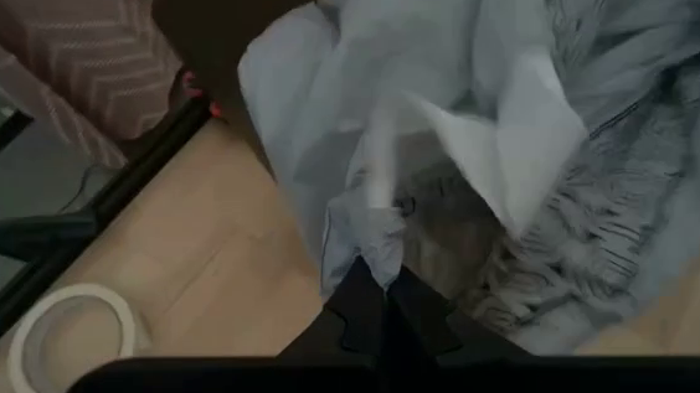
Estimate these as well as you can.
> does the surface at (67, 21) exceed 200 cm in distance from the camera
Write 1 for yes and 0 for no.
0
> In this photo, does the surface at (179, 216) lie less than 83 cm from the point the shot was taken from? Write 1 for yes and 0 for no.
1
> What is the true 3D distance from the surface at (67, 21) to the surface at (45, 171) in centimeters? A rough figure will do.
Straight-line distance, the surface at (67, 21) to the surface at (45, 171): 58 cm.
